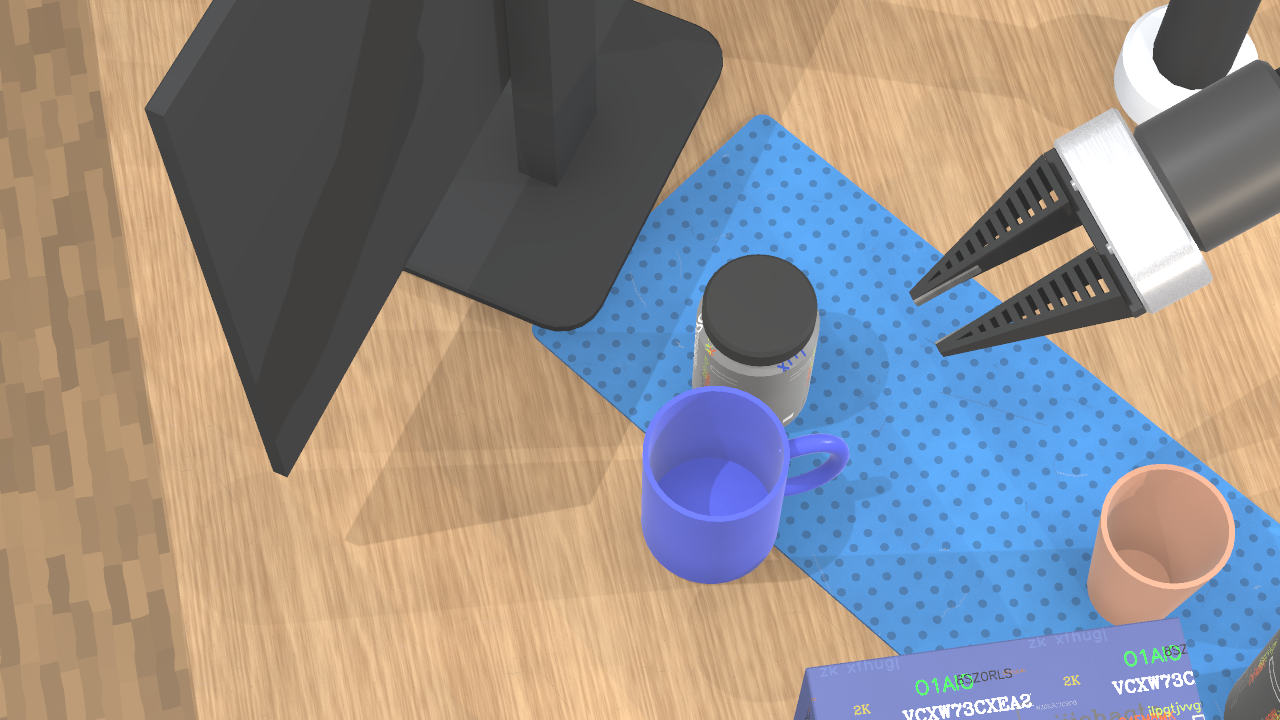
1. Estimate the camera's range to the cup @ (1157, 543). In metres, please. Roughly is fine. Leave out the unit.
1.3
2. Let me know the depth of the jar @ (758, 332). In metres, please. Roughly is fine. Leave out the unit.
1.2
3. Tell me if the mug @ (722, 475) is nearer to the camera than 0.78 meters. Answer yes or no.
no
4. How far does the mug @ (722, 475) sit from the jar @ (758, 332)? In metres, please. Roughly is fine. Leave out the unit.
0.1
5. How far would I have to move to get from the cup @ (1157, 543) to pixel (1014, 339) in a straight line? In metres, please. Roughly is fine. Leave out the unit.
0.3
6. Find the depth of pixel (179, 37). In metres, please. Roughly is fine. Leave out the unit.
1.4
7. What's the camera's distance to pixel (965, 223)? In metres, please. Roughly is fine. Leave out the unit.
1.4
